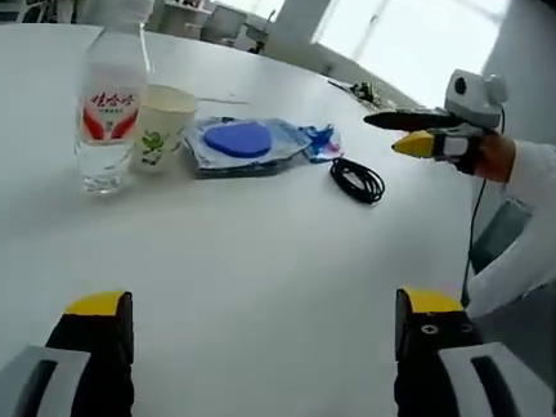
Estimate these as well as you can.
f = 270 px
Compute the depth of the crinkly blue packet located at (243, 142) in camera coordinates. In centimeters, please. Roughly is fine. 37
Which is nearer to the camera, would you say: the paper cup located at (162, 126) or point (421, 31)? paper cup located at (162, 126)
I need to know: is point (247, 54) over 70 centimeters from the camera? yes
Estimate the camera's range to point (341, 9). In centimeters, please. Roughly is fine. 226
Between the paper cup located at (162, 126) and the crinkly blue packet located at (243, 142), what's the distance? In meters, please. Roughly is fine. 0.16
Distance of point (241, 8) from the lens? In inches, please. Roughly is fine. 122
